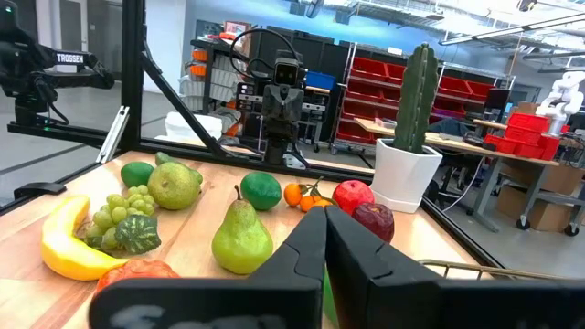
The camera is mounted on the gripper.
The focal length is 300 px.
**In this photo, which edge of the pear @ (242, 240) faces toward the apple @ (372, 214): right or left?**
right

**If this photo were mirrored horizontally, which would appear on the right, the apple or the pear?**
the pear

